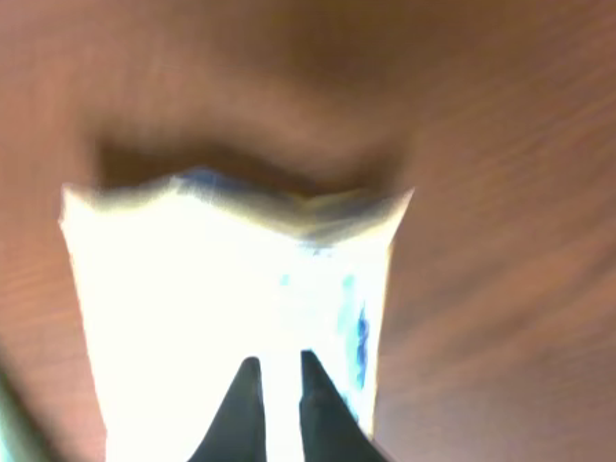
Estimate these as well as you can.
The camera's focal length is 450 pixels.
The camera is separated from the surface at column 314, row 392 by 72 millimeters.
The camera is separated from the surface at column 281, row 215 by 190 millimeters.
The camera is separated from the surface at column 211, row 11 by 176 millimeters.
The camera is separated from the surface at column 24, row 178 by 188 millimeters.
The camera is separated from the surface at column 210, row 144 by 187 millimeters.
